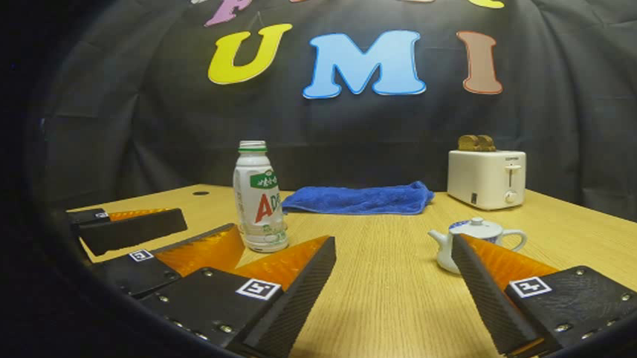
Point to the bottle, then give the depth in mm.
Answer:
(259, 199), 296 mm

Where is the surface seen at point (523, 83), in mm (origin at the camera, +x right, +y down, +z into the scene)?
(632, -353, 513)

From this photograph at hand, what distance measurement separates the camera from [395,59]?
1.958ft

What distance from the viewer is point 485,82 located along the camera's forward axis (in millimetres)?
550

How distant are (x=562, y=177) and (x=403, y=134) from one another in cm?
52.6

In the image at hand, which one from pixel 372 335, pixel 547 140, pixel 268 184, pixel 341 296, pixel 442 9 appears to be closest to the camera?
pixel 372 335

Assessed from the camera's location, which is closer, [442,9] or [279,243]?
[279,243]

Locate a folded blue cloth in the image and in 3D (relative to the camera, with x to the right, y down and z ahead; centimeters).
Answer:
(359, 199), at (8.8, 5.0, 52.1)

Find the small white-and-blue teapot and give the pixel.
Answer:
(446, 254)

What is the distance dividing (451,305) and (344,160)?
0.546 metres

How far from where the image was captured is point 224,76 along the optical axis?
2.366 feet

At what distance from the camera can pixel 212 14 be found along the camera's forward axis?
75.4 cm

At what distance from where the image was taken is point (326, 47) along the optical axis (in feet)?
2.104

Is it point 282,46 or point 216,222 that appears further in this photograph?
point 282,46

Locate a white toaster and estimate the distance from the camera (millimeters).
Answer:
(487, 177), 401 millimeters

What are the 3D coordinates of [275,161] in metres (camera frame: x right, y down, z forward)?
(-0.130, -0.059, 0.724)

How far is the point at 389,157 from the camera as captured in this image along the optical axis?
647 mm

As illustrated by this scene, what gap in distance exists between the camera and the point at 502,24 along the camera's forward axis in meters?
0.499

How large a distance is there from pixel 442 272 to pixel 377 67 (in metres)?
0.615

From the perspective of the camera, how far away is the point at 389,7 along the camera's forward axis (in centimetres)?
59.5

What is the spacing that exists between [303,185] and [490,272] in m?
0.654
